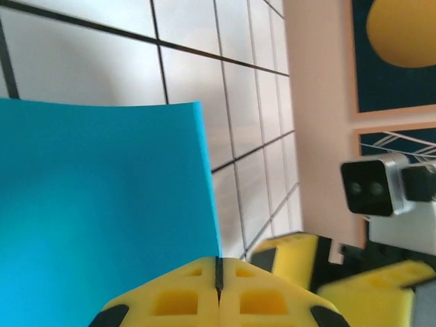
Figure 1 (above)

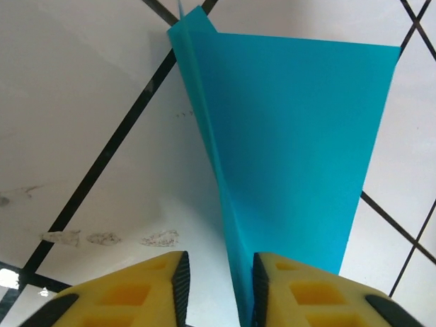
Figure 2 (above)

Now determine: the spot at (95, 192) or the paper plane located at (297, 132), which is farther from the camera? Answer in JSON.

{"value": "paper plane located at (297, 132)"}

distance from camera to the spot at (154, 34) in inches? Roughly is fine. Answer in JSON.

{"value_in": 4}

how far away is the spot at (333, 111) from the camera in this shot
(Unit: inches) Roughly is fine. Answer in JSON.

{"value_in": 5}

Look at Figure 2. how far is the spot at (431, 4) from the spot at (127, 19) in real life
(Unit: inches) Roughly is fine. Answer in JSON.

{"value_in": 7}

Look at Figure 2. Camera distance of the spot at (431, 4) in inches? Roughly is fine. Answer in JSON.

{"value_in": 6}

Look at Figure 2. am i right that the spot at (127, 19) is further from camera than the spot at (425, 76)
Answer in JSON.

{"value": false}

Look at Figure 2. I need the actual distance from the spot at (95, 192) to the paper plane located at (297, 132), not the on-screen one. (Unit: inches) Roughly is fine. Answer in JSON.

{"value_in": 3}

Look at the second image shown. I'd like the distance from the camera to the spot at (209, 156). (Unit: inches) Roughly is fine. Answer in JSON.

{"value_in": 4}

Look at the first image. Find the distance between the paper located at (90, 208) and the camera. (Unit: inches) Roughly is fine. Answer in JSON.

{"value_in": 5}

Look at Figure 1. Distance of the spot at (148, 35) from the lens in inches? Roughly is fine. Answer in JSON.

{"value_in": 7}

